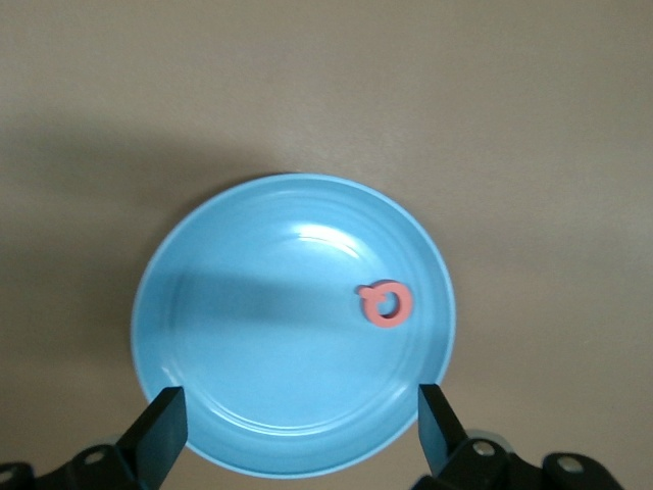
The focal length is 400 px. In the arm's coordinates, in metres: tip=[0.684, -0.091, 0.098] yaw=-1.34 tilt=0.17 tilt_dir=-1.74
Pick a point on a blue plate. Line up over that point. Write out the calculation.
Blue plate: pixel (252, 316)
Going straight down, the gripper lands at: (287, 313)
Offset right in the image ≈ -0.023 m
Offset up in the image ≈ 0.000 m
Image right, in the arm's axes = (cos(yaw), sin(yaw)) = (cos(-1.34), sin(-1.34)) = (0.229, -0.973)
Image up, in the arm's axes = (-sin(yaw), cos(yaw)) = (0.973, 0.229)
Move = offset right * image right + offset up * image up = -0.023 * (0.229, -0.973) + 0.000 * (0.973, 0.229) = (-0.005, 0.022) m
Target = tip + move = (0.684, -0.091) + (-0.005, 0.022) = (0.679, -0.069) m
Distance to move = sqrt((-0.005)^2 + 0.022^2) = 0.023 m
Lined up already (within 0.02 m)? 0.023 >= 0.02, so no
